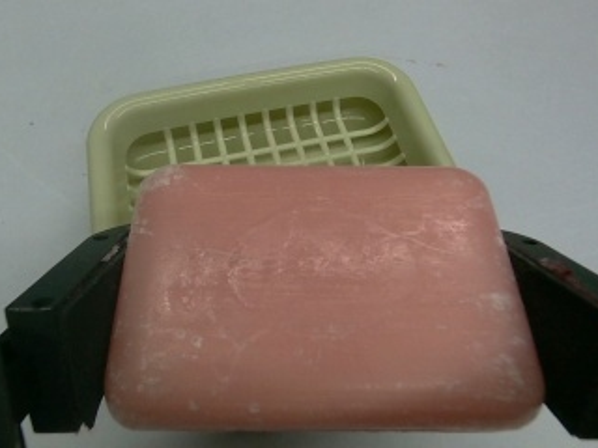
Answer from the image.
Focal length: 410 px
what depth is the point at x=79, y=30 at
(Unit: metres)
about 0.199 metres
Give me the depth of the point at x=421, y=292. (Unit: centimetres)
about 7.0 centimetres
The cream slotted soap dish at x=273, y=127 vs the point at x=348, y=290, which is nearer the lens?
the point at x=348, y=290
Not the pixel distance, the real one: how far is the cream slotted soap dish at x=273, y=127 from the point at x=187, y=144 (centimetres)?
about 3.5 centimetres
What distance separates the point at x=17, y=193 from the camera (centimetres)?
about 15.7 centimetres
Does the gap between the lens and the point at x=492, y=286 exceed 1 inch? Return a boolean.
true
